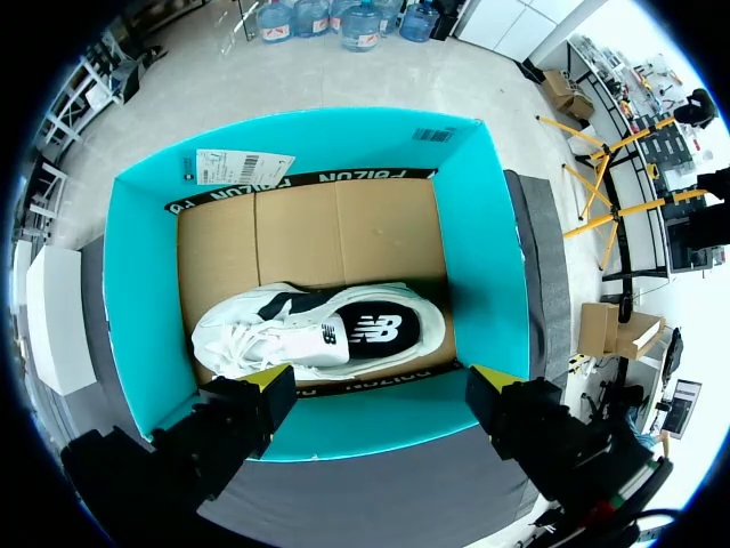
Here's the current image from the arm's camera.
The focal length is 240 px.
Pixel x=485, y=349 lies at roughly 0.249 m from the camera.
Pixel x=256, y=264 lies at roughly 0.284 m from the camera.
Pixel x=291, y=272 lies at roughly 0.294 m from the camera.
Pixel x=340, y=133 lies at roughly 0.193 m from the camera.
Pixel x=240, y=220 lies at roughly 0.280 m from the camera.
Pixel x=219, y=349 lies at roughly 0.210 m from the camera.
